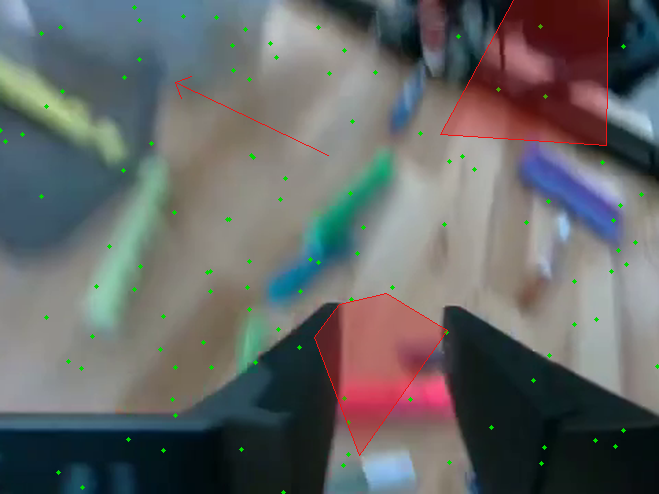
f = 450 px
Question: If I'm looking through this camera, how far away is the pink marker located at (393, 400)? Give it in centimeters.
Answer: 25.9cm

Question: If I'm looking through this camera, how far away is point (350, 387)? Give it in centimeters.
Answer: 25.6cm

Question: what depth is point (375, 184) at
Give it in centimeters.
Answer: 37.7cm

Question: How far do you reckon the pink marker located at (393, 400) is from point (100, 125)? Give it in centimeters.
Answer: 27.2cm

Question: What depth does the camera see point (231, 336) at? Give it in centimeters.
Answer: 27.0cm

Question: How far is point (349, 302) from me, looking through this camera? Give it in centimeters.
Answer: 30.8cm

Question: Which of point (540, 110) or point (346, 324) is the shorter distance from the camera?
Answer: point (346, 324)

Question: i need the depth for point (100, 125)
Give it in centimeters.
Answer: 32.4cm

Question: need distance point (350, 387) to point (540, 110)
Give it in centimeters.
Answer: 45.8cm

